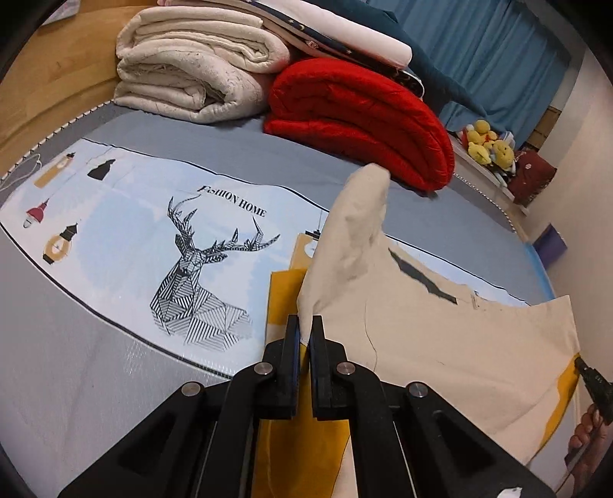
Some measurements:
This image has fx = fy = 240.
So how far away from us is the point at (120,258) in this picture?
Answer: 23.9 cm.
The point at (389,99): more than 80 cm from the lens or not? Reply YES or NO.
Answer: NO.
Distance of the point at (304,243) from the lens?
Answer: 36.2 cm.
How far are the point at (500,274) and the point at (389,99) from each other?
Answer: 60.6 cm.
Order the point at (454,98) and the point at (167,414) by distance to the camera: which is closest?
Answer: The point at (167,414).
